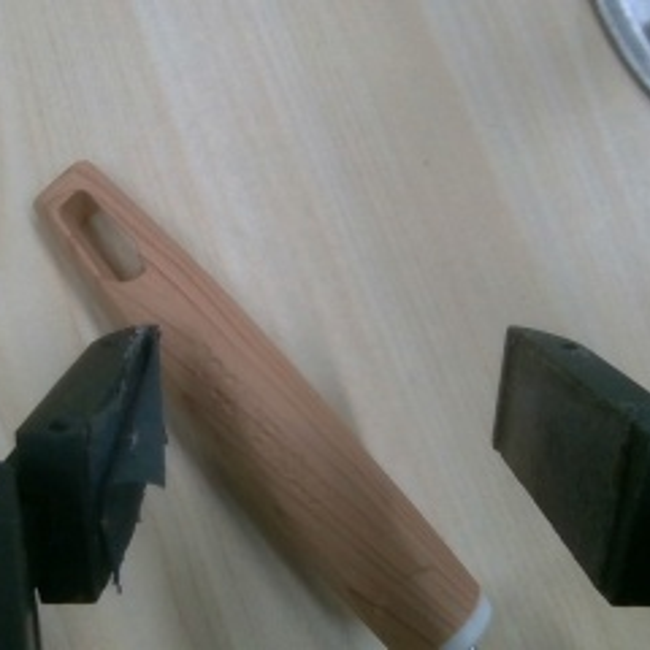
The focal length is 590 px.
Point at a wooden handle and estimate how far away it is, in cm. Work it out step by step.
Location: (326, 502)
Edge pixels: (212, 455), (301, 380)
Size in pixels = √((301 - 212)² + (455 - 380)²) = 116 px
True size ≈ 2.5 cm
Distance = focal length × true size / size in pixels = 590 × 2.5 / 116 = 12.7 cm
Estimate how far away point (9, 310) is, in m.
0.126
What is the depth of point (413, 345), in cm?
14.7
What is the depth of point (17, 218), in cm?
13.0
